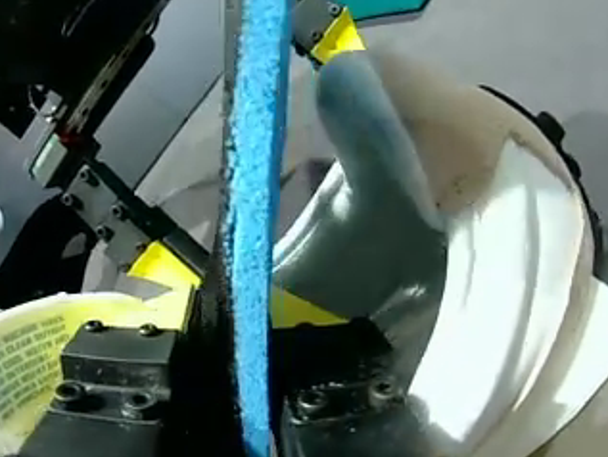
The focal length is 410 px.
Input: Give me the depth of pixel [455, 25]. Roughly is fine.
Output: 10 in.
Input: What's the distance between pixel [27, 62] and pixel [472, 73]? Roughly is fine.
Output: 9 in.
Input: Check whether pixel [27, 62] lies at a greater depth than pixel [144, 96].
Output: No.
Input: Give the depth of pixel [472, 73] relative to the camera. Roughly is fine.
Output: 9 in.
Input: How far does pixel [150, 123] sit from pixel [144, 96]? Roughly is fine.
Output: 7 in.
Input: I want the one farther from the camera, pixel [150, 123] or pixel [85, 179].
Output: Pixel [150, 123].
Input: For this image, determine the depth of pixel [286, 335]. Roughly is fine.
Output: 4 in.
